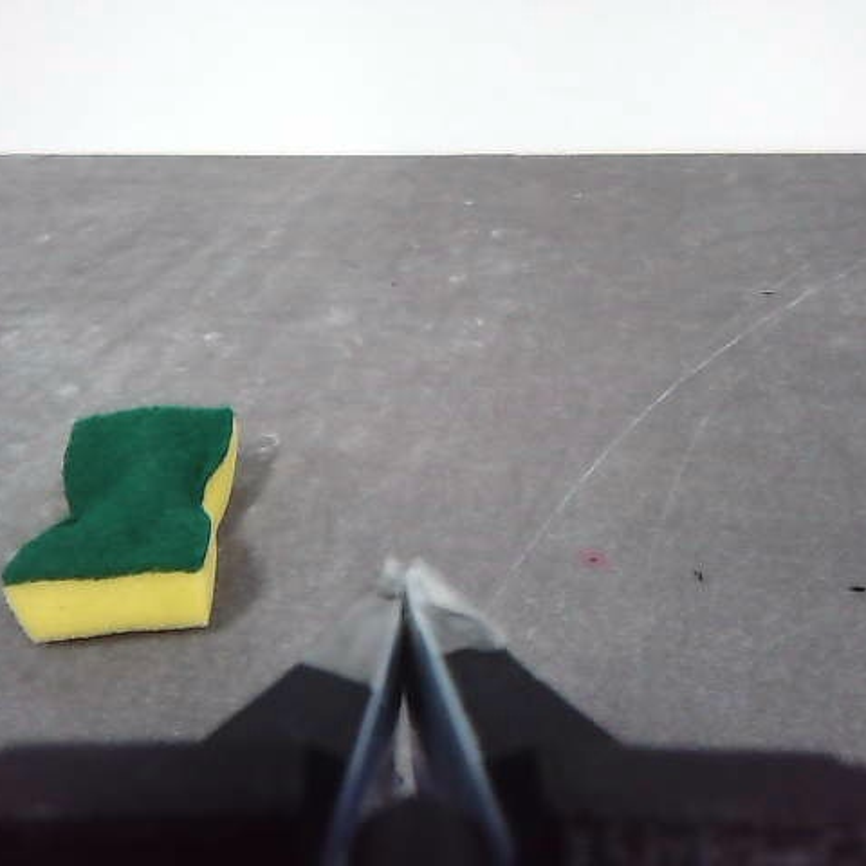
Prompt: With respect to the gripper, is the sponge near (x=138, y=520) located on the left or on the right?
a: right
b: left
Response: b

Prompt: Suppose you drive the end effector forward by 5.9 centimeters. Would you still come up short of the sponge near (x=138, y=520)?
a: No
b: Yes
Response: b

